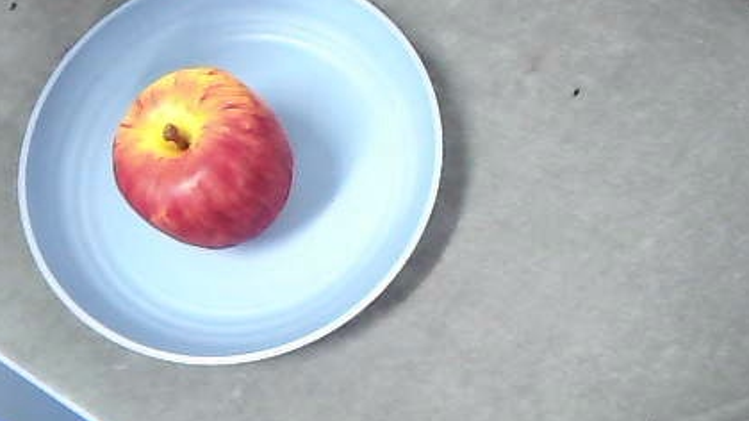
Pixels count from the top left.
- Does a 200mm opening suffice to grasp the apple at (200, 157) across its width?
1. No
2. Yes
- 2
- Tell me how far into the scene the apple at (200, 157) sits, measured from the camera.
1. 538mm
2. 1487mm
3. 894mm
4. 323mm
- 4
